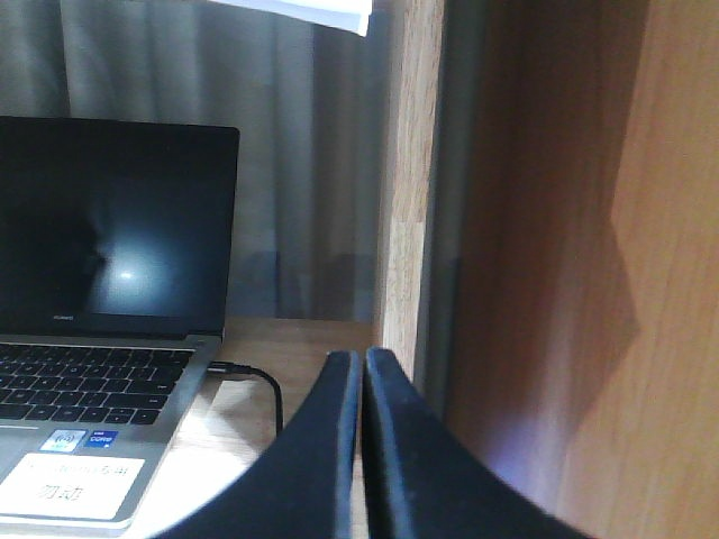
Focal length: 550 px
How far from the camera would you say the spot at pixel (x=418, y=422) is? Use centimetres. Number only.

9

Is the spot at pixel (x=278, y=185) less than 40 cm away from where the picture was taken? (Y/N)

N

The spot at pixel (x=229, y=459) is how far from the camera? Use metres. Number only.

0.40

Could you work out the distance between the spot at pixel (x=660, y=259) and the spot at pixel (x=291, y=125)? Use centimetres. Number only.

45

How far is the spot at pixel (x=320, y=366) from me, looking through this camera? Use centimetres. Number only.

53

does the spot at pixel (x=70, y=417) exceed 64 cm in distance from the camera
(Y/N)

N

